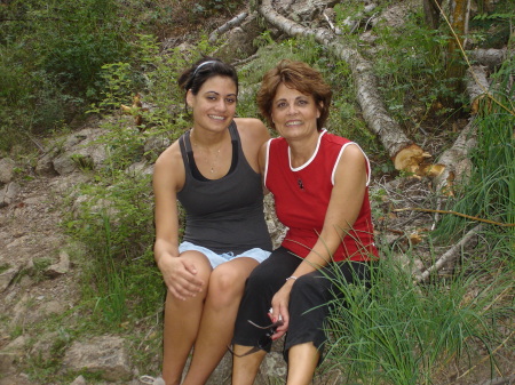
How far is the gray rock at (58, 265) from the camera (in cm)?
389.7
